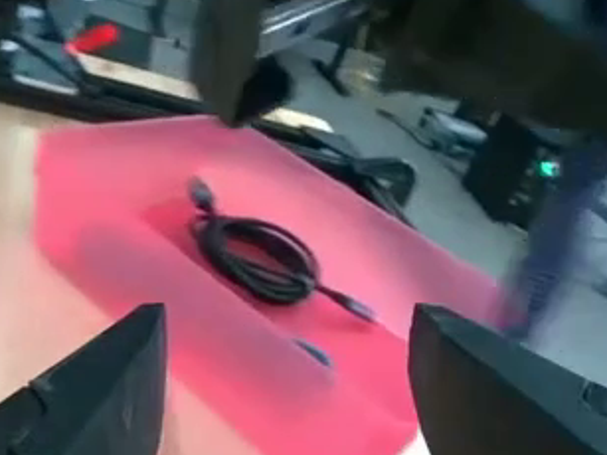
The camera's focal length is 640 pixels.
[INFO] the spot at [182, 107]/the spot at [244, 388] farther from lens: the spot at [182, 107]
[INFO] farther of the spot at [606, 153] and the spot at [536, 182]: the spot at [536, 182]
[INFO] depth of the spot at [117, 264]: 33 cm
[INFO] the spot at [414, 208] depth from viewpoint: 306 cm
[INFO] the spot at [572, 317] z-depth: 272 cm
